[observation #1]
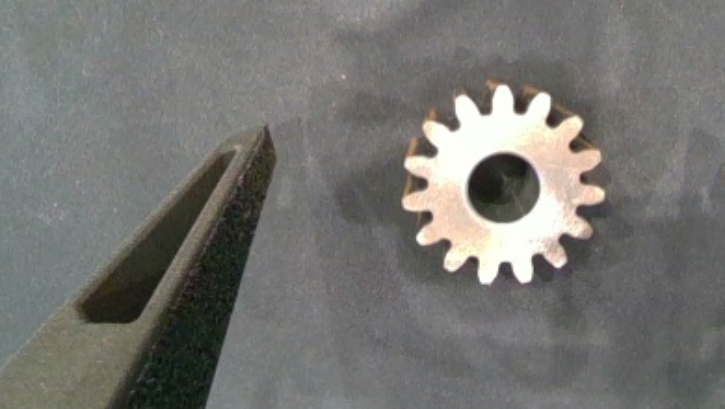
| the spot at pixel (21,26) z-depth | 15.0 centimeters |
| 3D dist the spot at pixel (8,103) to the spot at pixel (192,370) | 9.9 centimeters |
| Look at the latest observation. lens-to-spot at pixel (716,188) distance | 14.0 centimeters |
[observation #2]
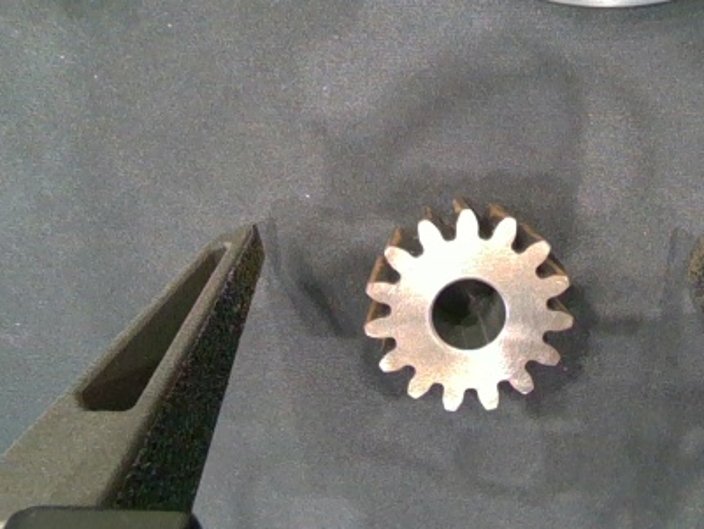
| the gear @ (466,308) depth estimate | 13.1 centimeters |
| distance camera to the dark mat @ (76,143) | 13.9 centimeters |
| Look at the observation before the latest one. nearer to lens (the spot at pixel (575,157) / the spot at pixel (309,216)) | The spot at pixel (575,157) |
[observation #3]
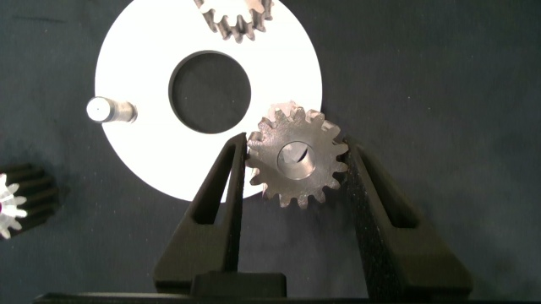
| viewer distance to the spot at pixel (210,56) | 16.9 centimeters |
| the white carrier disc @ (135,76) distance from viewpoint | 16.2 centimeters |
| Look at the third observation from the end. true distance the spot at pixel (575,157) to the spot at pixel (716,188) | 4.7 centimeters |
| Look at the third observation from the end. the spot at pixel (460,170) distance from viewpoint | 12.6 centimeters |
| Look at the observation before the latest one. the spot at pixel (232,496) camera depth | 15.5 centimeters |
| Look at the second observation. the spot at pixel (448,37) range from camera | 12.4 centimeters |
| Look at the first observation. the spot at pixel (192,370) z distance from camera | 9.3 centimeters |
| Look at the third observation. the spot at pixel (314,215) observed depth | 18.5 centimeters |
